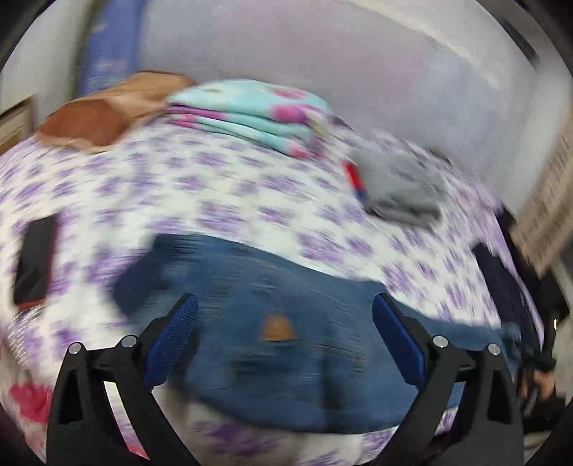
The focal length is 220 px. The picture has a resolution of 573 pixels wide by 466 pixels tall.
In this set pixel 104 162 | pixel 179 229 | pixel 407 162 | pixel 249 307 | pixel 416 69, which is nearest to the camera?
pixel 249 307

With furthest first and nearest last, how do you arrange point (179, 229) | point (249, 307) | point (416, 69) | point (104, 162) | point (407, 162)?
1. point (416, 69)
2. point (407, 162)
3. point (104, 162)
4. point (179, 229)
5. point (249, 307)

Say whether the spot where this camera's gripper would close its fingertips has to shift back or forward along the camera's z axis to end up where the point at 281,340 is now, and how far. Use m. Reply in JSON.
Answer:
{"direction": "forward", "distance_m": 0.022}

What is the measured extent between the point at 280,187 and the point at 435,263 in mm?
352

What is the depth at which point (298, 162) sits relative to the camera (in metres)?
0.480

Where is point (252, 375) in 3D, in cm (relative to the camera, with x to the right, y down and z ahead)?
(-2.2, 9.4, 12.6)

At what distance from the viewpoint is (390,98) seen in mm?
695

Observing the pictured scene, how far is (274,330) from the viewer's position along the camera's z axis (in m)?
0.154

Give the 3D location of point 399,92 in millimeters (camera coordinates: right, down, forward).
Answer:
(467, -579, 666)

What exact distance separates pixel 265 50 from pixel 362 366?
3.160ft

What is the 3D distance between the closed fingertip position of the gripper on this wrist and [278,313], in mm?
43

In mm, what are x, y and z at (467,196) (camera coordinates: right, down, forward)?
(823, -177, 731)

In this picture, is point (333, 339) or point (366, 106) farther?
point (366, 106)

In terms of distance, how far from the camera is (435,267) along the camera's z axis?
1.215ft

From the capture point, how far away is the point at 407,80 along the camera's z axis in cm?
62.2

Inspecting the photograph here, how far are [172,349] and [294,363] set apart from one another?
0.337ft

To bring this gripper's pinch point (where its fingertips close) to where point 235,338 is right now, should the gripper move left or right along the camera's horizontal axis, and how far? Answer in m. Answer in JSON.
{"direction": "left", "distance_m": 0.033}

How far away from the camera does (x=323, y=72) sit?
68.0cm

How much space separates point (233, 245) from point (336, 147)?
0.625 m

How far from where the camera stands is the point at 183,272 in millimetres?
155

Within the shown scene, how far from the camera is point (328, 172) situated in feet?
1.623

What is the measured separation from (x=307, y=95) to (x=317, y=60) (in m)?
0.181

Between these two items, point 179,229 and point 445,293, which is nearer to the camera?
point 179,229

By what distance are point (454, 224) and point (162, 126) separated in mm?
923

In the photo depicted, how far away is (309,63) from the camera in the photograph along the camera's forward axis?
66.0cm

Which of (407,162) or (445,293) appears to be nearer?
(445,293)

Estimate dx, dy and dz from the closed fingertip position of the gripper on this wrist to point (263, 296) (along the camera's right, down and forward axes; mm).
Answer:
(-16, 13, 37)
